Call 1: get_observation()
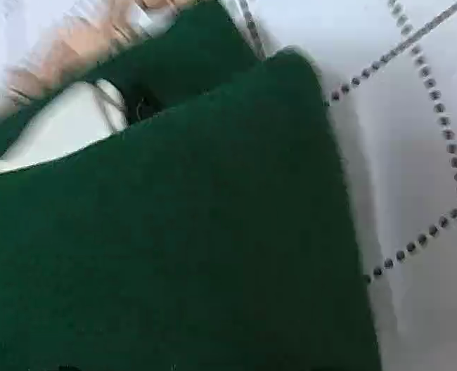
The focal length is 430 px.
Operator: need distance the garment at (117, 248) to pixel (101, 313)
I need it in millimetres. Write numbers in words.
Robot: Seventeen millimetres
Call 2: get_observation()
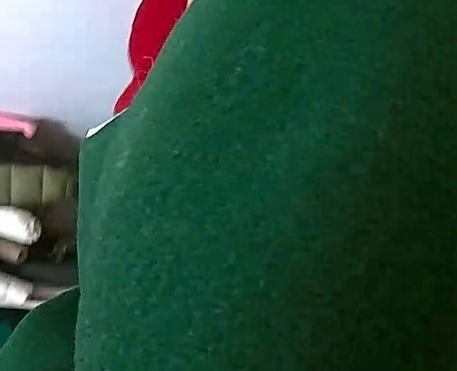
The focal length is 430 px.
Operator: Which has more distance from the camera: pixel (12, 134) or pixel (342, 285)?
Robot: Pixel (12, 134)
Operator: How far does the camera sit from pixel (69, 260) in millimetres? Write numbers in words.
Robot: One thousand five hundred seventy-seven millimetres
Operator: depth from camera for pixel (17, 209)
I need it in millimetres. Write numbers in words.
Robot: One thousand four hundred seventeen millimetres
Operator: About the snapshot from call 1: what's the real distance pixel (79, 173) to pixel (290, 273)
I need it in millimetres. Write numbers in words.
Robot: Sixty-three millimetres
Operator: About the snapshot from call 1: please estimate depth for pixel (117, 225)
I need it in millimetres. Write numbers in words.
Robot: One hundred nine millimetres
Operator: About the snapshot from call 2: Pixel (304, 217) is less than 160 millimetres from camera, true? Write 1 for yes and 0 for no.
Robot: 1
